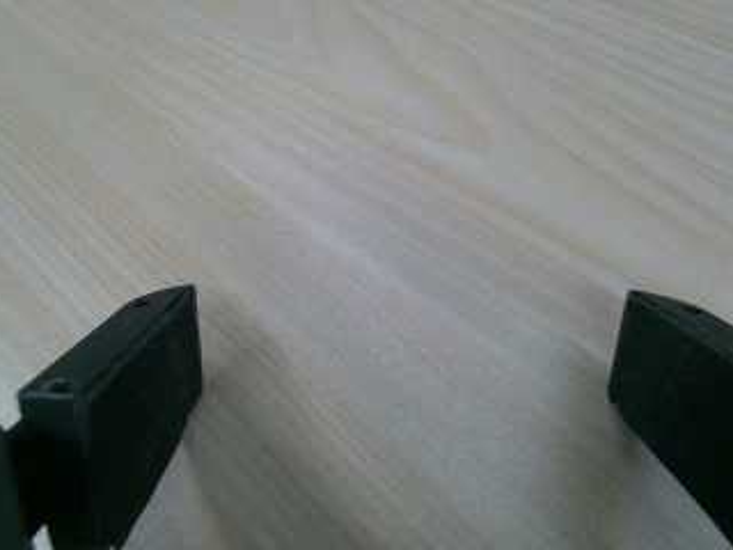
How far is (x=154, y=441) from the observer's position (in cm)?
7.1

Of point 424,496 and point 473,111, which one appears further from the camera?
point 473,111

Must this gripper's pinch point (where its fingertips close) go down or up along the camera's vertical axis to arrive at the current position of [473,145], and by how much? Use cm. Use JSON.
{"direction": "up", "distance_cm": 4.0}

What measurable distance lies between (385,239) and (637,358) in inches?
2.29

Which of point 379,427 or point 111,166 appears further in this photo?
point 111,166

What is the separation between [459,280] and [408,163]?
3.5cm

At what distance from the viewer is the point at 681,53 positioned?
149 mm

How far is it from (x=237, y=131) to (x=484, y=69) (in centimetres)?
7.3

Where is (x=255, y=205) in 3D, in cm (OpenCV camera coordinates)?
(-2.7, -1.7, 12.2)

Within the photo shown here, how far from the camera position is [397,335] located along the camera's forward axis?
10.6 cm

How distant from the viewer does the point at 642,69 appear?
0.145m

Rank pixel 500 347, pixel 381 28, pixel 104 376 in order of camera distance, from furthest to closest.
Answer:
pixel 381 28 > pixel 500 347 > pixel 104 376

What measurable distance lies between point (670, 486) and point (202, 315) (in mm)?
98

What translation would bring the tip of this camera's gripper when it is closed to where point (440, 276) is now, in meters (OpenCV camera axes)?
(0.010, -0.006, 0.000)

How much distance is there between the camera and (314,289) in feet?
0.365

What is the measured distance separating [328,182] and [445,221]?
3.1 centimetres

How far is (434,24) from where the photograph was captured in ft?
0.507

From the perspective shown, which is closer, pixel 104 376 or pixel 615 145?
pixel 104 376

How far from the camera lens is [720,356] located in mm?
64

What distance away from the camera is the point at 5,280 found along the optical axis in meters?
0.112

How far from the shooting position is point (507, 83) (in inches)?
5.59

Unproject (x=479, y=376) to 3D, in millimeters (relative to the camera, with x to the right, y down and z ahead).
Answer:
(23, 21, 102)

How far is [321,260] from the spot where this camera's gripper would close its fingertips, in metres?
0.020

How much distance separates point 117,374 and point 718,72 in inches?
6.79

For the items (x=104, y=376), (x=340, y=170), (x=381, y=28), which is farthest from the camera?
(x=381, y=28)

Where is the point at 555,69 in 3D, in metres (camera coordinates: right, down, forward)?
(0.055, -0.060, 0.145)

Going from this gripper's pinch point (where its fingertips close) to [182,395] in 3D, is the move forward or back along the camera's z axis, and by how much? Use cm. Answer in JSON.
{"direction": "back", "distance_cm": 3.1}
